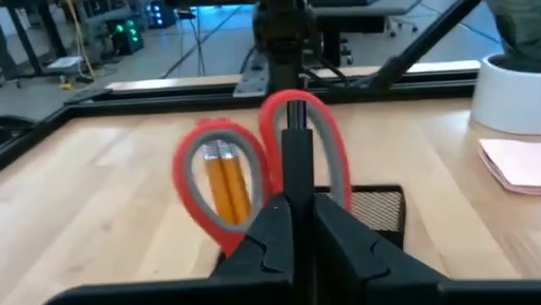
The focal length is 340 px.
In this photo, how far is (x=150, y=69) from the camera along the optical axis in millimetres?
3610

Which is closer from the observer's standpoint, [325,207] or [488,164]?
[325,207]

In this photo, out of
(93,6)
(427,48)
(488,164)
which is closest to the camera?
(488,164)

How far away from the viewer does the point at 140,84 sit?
2.238 ft

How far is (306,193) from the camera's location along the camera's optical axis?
10.2cm

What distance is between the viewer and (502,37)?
1.263 ft

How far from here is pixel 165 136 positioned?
1.541 feet

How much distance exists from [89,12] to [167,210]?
4.250m

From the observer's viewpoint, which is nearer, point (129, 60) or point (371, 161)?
point (371, 161)

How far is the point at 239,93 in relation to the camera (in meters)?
0.531

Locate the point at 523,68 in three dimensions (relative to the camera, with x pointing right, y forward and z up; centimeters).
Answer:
(28.7, 38.2, 9.6)

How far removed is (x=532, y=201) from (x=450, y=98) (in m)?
0.232

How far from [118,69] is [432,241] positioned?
4.004m

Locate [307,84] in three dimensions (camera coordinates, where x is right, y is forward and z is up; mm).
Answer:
(59, 547, 108)

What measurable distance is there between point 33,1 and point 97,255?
4063 millimetres

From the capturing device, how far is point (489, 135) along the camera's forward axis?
39.3cm

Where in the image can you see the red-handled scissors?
(275, 151)

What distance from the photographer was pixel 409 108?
478 millimetres
